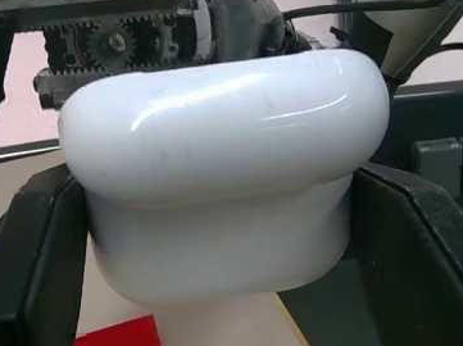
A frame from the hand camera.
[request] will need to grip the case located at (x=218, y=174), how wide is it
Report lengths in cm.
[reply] ~4.7 centimeters.
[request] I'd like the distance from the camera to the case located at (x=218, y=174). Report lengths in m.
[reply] ~0.078 meters.
